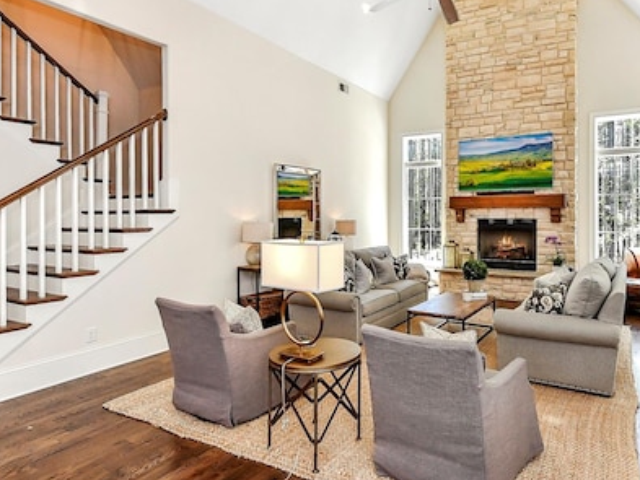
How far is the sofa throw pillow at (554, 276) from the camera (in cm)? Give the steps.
Edges: (535, 278), (574, 276)
Actual size ≈ 33.1 cm
Size in pixels = √((574 - 535)² + (278 - 276)²) = 39 px
Focal length ≈ 470 px
Depth = focal length · actual size / size in pixels = 470 · 33.1 / 39 = 398.9 cm
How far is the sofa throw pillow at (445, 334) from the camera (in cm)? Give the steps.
Edges: (420, 329), (477, 339)
Actual size ≈ 29.7 cm
Size in pixels = √((477 - 420)² + (339 - 329)²) = 58 px
Depth = focal length · actual size / size in pixels = 470 · 29.7 / 58 = 240.7 cm
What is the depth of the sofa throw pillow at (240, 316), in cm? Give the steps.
Edges: (225, 316), (259, 316)
Actual size ≈ 23.8 cm
Size in pixels = 259 - 225 = 34 px
Depth = focal length · actual size / size in pixels = 470 · 23.8 / 34 = 329.0 cm
